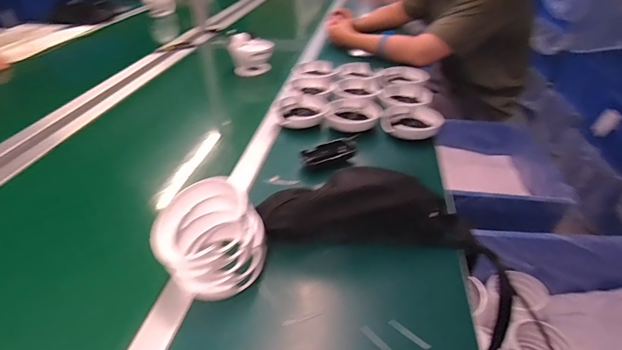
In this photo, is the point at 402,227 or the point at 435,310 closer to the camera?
the point at 435,310

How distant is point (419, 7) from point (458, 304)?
130.9cm

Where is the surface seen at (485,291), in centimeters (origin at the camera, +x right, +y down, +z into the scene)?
(32.5, 21.7, 67.8)

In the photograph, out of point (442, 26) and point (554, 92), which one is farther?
point (554, 92)

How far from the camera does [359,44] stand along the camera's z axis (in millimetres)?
1271

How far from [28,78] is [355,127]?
1759mm

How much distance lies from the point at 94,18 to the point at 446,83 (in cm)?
163.4

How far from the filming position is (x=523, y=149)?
1.165 m

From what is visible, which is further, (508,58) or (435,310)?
(508,58)

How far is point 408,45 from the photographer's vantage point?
3.898 feet

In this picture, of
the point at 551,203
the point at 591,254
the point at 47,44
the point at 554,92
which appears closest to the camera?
the point at 591,254

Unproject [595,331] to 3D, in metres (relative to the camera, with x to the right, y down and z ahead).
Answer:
(0.632, 0.348, 0.810)

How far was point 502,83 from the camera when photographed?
1252 millimetres

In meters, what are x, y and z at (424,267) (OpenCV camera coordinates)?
(0.151, 0.123, 0.484)

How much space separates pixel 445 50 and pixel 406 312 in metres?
0.937

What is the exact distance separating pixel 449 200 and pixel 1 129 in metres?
2.009

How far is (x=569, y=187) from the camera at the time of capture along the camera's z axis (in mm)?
968

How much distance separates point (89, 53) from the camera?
6.098 feet

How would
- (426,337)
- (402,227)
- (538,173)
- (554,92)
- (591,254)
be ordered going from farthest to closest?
(554,92) → (538,173) → (591,254) → (402,227) → (426,337)

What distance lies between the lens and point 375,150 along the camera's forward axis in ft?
2.670

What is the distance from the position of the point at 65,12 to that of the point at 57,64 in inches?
9.90

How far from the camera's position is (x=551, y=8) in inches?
91.60

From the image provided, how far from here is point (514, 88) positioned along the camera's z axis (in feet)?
4.094
